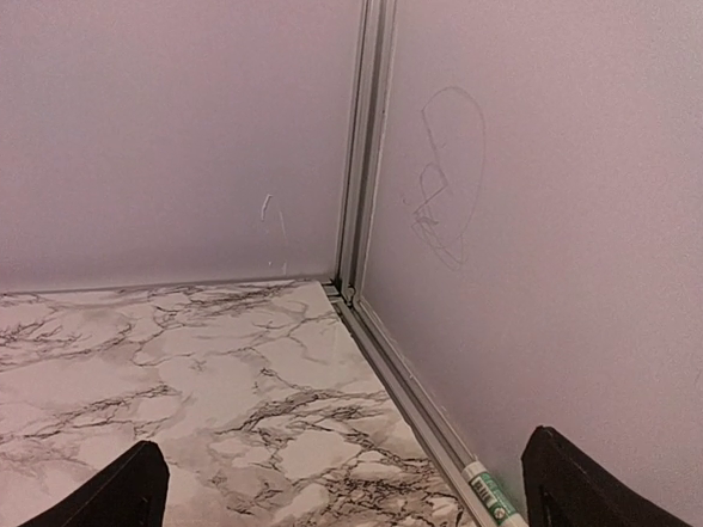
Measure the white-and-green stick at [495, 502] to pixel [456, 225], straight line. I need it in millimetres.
232
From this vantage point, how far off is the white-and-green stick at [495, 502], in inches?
10.5
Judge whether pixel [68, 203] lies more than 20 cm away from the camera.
yep
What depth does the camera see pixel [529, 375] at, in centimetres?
26.7
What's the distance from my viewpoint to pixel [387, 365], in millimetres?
406
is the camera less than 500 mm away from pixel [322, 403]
yep
